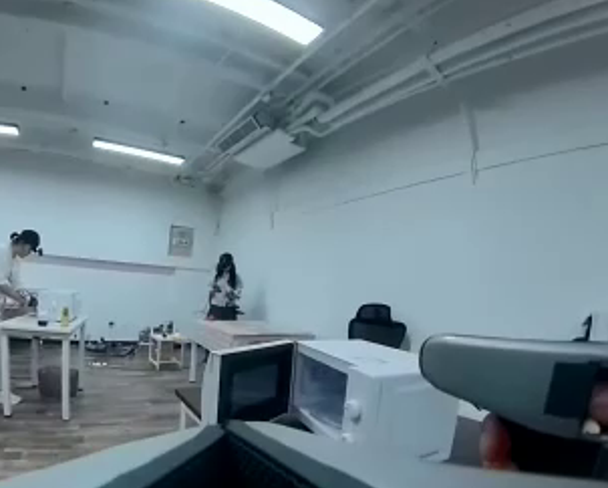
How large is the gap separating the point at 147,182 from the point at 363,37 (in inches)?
152.58

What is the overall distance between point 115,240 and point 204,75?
2925mm

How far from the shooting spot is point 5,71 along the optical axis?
2127mm

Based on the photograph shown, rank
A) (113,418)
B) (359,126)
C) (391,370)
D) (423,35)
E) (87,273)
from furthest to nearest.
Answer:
(87,273)
(359,126)
(423,35)
(113,418)
(391,370)

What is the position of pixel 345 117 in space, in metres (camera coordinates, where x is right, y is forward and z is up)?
(0.408, 2.824, 1.155)

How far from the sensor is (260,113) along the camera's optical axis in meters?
3.215

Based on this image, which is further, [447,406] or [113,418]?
[113,418]

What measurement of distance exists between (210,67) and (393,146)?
1.893 meters

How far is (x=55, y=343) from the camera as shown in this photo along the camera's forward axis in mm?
3453

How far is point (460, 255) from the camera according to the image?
2334 mm

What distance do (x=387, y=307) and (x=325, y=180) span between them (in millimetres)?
1680

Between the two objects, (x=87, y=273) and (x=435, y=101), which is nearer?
(x=435, y=101)

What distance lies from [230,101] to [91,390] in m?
3.656

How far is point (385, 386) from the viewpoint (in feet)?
1.925

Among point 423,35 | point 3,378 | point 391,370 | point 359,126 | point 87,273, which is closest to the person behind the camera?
point 391,370

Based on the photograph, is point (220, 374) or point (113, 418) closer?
point (220, 374)

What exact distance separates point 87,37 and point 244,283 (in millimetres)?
3702

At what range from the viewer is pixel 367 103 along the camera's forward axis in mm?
2625

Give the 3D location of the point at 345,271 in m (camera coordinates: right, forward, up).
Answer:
(0.421, 3.157, -0.271)

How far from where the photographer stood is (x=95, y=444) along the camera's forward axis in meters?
1.459

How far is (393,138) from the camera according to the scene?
295.0cm

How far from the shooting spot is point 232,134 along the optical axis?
349.5cm

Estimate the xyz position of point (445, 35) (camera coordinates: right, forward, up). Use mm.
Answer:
(1206, 2241, 1647)
